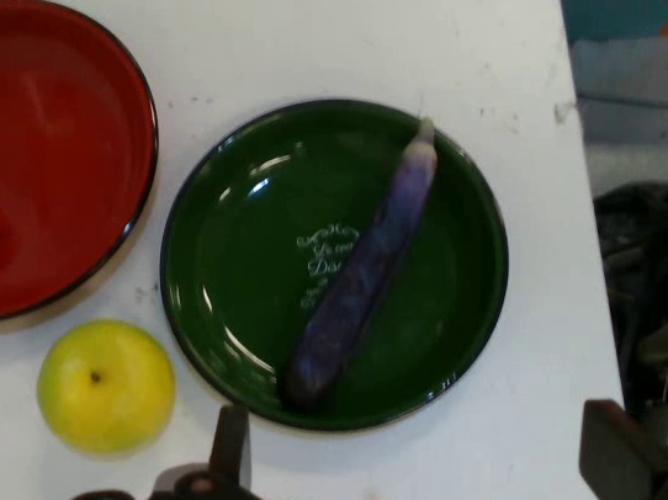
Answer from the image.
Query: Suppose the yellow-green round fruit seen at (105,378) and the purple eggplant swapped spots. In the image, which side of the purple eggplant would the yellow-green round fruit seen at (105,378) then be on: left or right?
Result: right
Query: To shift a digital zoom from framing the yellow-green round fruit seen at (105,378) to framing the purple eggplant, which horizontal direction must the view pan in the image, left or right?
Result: right
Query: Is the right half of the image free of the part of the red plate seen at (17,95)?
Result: yes
